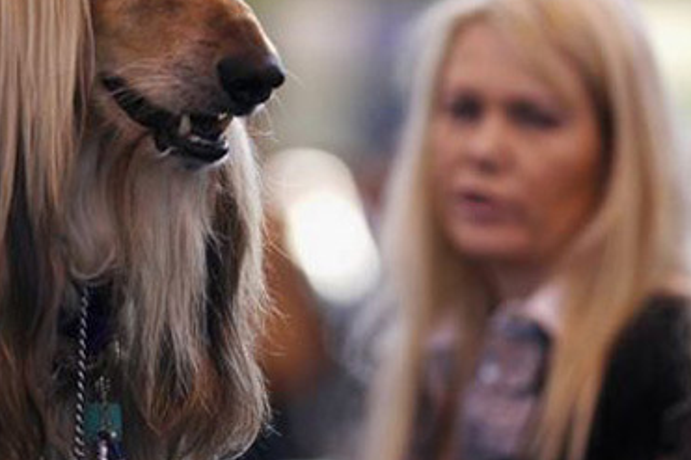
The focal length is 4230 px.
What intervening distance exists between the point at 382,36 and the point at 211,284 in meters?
23.6

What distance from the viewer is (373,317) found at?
8.17m

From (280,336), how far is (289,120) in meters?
18.5

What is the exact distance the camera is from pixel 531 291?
285 inches

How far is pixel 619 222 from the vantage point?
22.8 feet

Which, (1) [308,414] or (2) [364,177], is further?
(2) [364,177]

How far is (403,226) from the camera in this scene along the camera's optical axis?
24.9 feet

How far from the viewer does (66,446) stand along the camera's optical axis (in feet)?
13.3

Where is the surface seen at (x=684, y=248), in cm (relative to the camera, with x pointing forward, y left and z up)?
(712, -57, -3)

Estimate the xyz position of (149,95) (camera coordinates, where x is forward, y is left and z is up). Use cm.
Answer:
(397, 18, 13)

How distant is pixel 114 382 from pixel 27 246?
22 cm

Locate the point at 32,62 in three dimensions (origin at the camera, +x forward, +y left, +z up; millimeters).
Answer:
(3913, 289, 155)

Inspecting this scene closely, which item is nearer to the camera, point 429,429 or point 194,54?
point 194,54

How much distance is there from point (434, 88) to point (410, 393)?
554 mm

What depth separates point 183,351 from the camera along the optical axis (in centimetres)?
409

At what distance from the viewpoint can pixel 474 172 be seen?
23.5 feet

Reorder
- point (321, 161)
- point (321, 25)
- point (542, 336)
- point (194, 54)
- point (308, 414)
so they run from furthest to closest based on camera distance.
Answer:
point (321, 25), point (321, 161), point (308, 414), point (542, 336), point (194, 54)

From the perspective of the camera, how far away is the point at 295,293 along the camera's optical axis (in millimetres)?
10920

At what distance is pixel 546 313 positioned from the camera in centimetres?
690

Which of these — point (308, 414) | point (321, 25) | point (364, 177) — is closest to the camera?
point (308, 414)

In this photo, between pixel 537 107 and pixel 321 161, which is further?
pixel 321 161

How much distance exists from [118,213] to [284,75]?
10.7 inches

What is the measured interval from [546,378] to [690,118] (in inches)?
815
